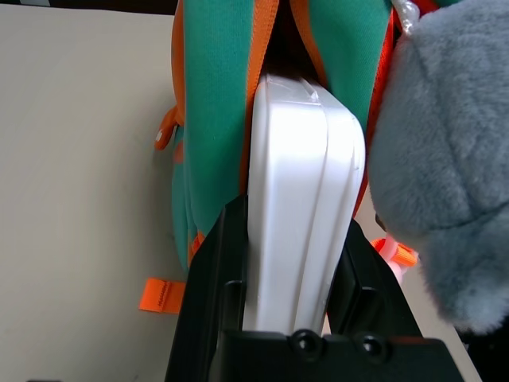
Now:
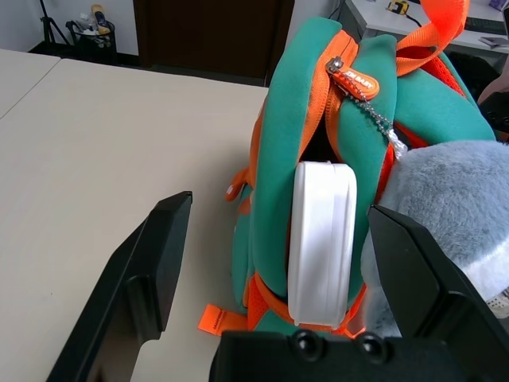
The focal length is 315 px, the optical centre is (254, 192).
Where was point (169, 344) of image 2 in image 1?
[104, 335]
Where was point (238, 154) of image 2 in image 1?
[168, 96]
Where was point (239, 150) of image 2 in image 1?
[169, 91]
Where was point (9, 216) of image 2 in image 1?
out of view
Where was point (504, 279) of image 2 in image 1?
out of view
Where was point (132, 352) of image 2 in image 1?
on the gripper
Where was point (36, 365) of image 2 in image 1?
out of view
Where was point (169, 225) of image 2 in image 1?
on the gripper
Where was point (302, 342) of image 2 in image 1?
on the gripper
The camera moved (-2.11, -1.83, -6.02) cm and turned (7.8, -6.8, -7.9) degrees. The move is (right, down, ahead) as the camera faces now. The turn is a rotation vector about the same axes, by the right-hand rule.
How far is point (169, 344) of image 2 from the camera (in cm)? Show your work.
In image 1: (104, 335)
Lens distortion: small
Without the rotation = (104, 335) rotated by (-7.8, 6.8, 7.9) degrees = (118, 360)
Disparity in x = 118 - 169 = -51 px
Pixels from centre = 118 - 254 = -136 px
Depth = (focal length * move right - pixels from centre * move ahead) / disparity = (315 * (-2.11) - (-136) * (-6.02)) / (-51) = (-664.65 - 818.72) / (-51) = -1483.37 / (-51) = 29.1 cm
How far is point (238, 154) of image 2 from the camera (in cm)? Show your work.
In image 1: (168, 96)
Lens distortion: small
Without the rotation = (168, 96) rotated by (-7.8, 6.8, 7.9) degrees = (219, 135)
Disparity in x = 219 - 238 = -19 px
Pixels from centre = 219 - 254 = -35 px
Depth = (focal length * move right - pixels from centre * move ahead) / disparity = (315 * (-2.11) - (-35) * (-6.02)) / (-19) = (-664.65 - 210.7) / (-19) = -875.35 / (-19) = 46.1 cm
